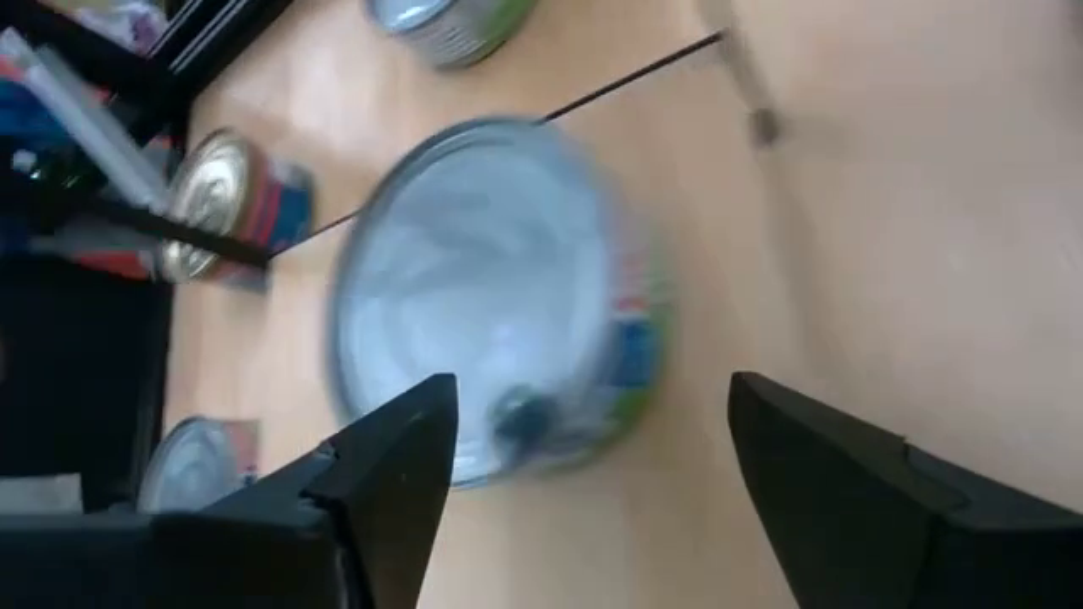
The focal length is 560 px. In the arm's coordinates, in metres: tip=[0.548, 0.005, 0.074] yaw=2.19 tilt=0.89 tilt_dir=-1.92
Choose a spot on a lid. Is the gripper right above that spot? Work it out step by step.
Lid: pixel (193, 472)
Where the gripper would land: (709, 432)
Offset right in the image ≈ -0.235 m
Offset up in the image ≈ -0.008 m
Image right, in the arm's axes = (cos(yaw), sin(yaw)) = (cos(2.19), sin(2.19)) = (-0.580, 0.814)
Image up, in the arm's axes = (-sin(yaw), cos(yaw)) = (-0.814, -0.580)
Move = offset right × image right + offset up × image up = -0.235 × (-0.580, 0.814) + (-0.008) × (-0.814, -0.580) = (0.143, -0.187) m
New position = tip + move = (0.548, 0.005) + (0.143, -0.187) = (0.691, -0.182) m
Length of the move = √(0.143² + (-0.187)²) = 0.235 m
Lined up (within 0.02 m)? 0.235 ≥ 0.02, so no
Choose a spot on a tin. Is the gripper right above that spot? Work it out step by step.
Tin: pixel (452, 31)
Where the gripper would land: (709, 432)
Offset right in the image ≈ -0.088 m
Offset up in the image ≈ 0.180 m
Image right, in the arm's axes = (cos(yaw), sin(yaw)) = (cos(2.19), sin(2.19)) = (-0.580, 0.814)
Image up, in the arm's axes = (-sin(yaw), cos(yaw)) = (-0.814, -0.580)
Move = offset right × image right + offset up × image up = -0.088 × (-0.580, 0.814) + 0.180 × (-0.814, -0.580) = (-0.095, -0.176) m
New position = tip + move = (0.548, 0.005) + (-0.095, -0.176) = (0.453, -0.171) m
Length of the move = √((-0.095)² + (-0.176)²) = 0.200 m
Lined up (within 0.02 m)? 0.200 ≥ 0.02, so no
